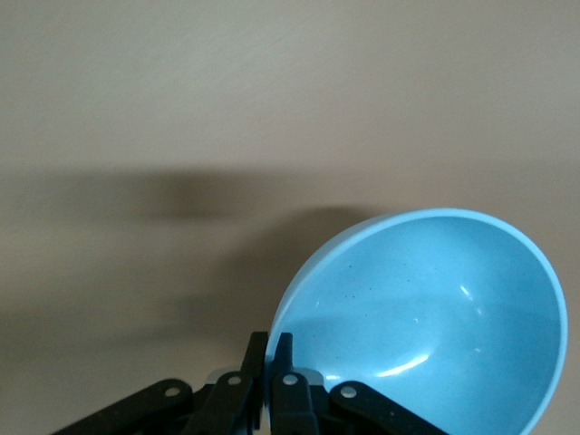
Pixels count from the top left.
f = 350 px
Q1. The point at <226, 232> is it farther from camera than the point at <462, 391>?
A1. yep

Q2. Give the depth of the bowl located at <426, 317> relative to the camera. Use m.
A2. around 0.175 m

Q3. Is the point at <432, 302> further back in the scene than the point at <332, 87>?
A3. nope

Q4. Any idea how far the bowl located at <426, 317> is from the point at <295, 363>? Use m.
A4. around 0.069 m

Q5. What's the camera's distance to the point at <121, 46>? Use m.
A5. around 0.175 m

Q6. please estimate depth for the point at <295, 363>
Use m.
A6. around 0.166 m

